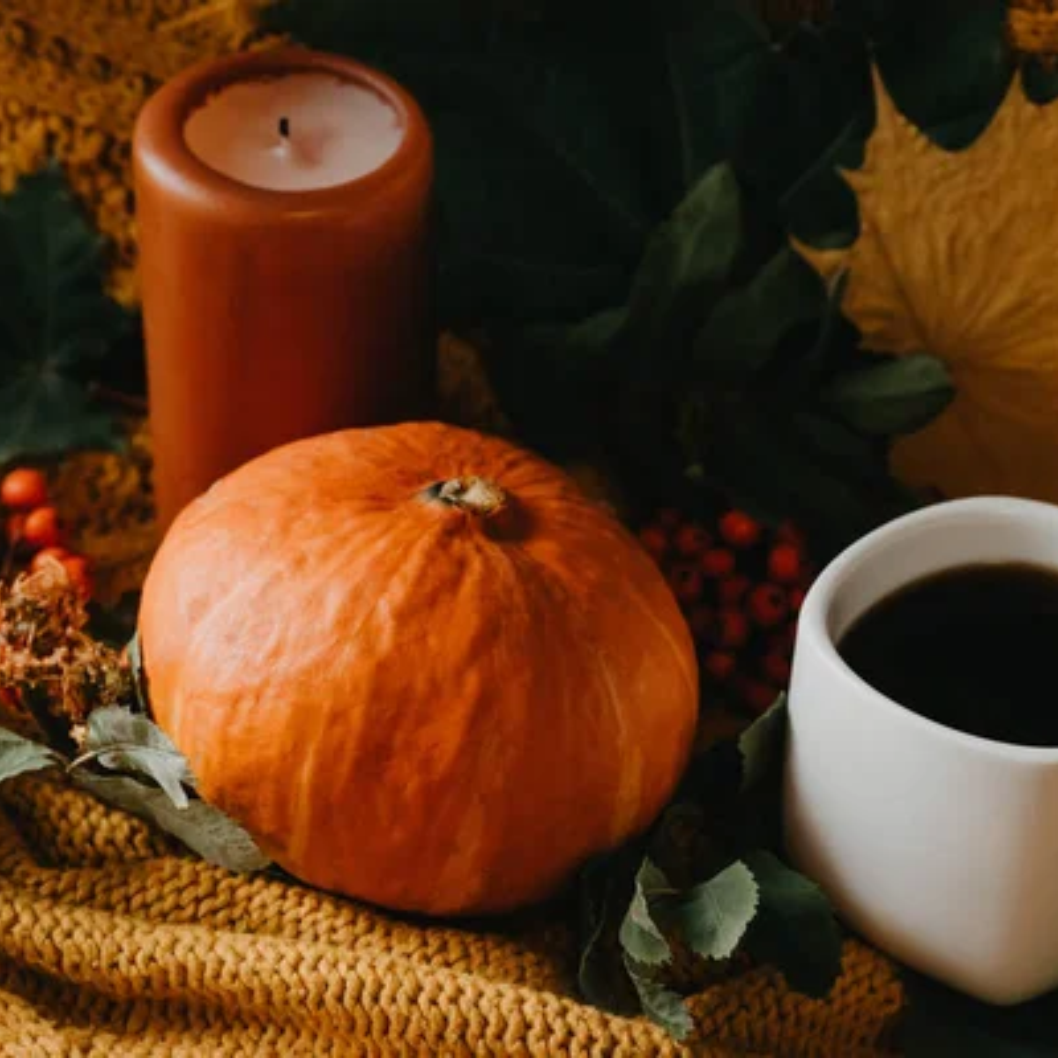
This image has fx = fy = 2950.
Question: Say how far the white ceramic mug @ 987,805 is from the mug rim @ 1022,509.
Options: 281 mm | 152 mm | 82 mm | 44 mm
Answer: 82 mm

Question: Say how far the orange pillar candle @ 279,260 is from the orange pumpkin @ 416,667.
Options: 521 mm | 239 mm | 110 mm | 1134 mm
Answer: 110 mm

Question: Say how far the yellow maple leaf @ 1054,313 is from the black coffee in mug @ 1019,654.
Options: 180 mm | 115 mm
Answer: 115 mm

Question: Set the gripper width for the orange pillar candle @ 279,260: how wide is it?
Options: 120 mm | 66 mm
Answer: 66 mm

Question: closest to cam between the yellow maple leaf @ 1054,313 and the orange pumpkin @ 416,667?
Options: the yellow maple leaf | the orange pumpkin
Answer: the orange pumpkin

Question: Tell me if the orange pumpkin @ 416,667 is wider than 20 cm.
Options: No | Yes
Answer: No

